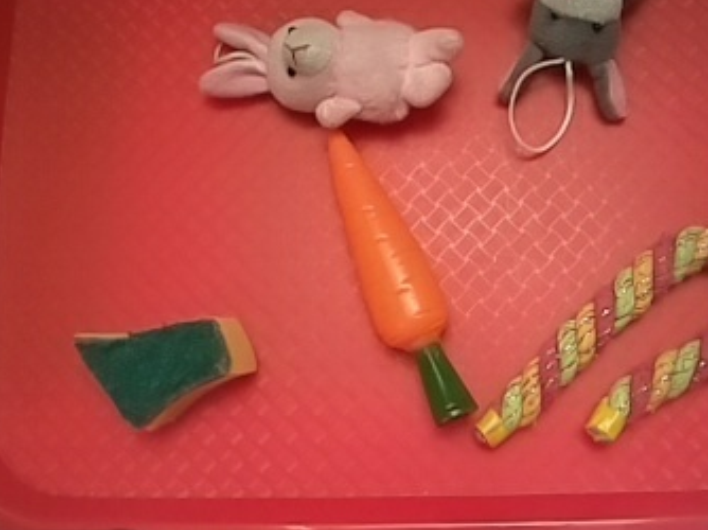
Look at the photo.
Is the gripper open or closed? The gripper isn't visible in the photo, so I can't tell.
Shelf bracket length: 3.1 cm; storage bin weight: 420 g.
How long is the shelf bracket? 3.1 cm
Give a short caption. Assorted toys on a red tray
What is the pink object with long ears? It is a small plush bunny.
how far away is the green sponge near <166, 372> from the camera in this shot 27.7 centimeters
